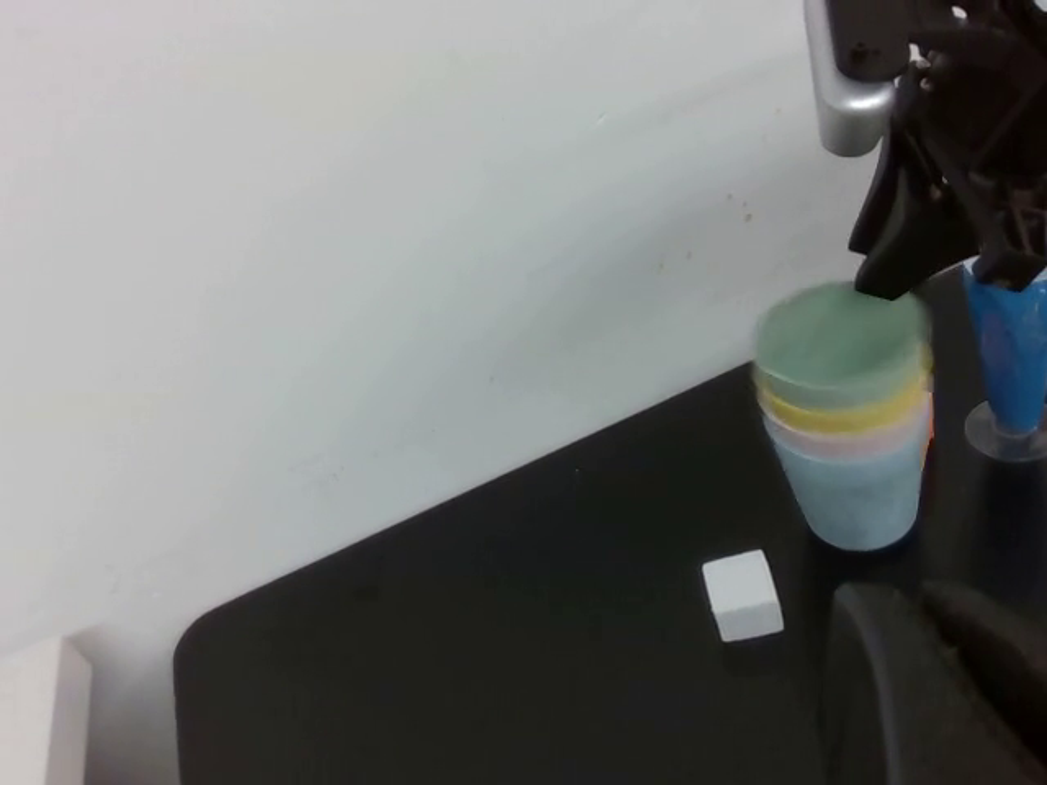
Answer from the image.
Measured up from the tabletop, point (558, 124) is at 9.0 inches.
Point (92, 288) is 9.7 inches above the tabletop.
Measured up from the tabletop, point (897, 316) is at 5.6 inches.
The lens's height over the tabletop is 17.8 inches.
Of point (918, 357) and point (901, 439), point (901, 439) is lower.
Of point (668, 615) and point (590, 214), point (590, 214) is higher.
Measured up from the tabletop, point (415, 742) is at 0.0 inches.
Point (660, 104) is 8.4 inches above the tabletop.
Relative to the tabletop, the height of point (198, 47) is 13.3 inches.
